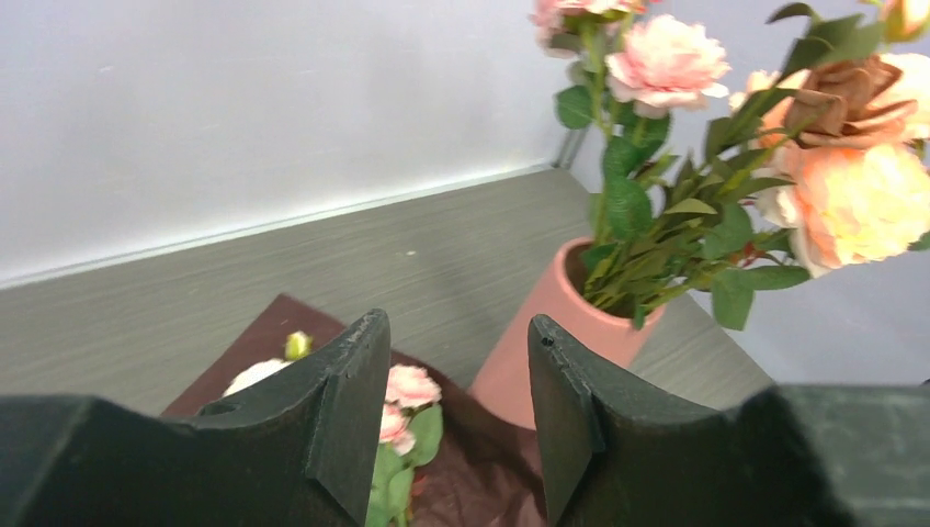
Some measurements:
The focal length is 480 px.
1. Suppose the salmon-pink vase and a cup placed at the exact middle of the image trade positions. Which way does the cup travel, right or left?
right
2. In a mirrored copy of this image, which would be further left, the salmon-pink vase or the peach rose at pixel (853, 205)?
the peach rose
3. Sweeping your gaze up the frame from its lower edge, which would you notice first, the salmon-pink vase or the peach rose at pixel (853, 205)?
the salmon-pink vase
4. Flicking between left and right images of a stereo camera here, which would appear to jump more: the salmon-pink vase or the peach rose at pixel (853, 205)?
the peach rose
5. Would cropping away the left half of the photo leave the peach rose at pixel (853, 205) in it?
yes
